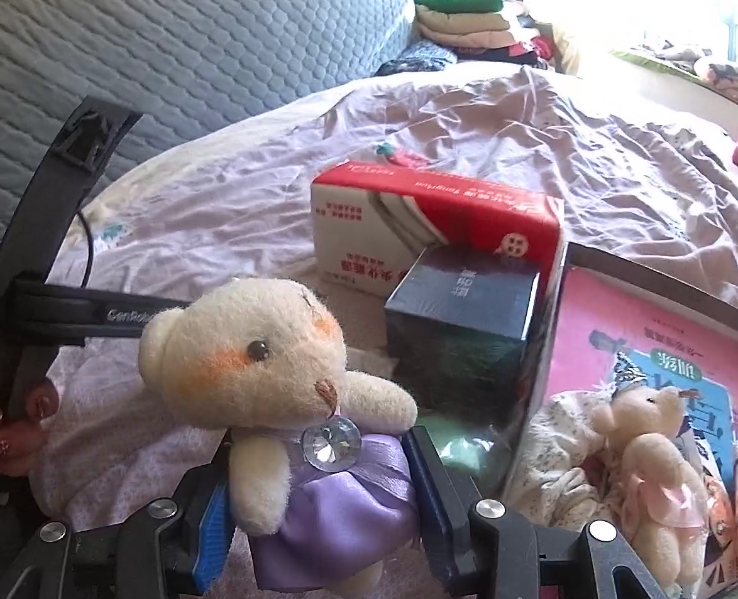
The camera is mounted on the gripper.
I'm trying to tell which is farther from the camera, the point at column 596, row 132 or the point at column 373, row 326.
The point at column 596, row 132
Does the point at column 576, row 407 appear deeper in the image than the point at column 85, row 363?
No
Give the depth of the point at column 197, row 287 relative to the camera. A rough figure will do.
About 30 centimetres
I need to know which of the point at column 633, row 530 and the point at column 530, row 264 is farther from the camera.
The point at column 530, row 264
Straight-line distance, the point at column 596, row 132 to the point at column 373, row 326? A rough figure will do.
About 69 centimetres
how far is the point at column 633, row 530 from the point at column 576, row 407 in real life
A rough figure will do.
About 8 centimetres
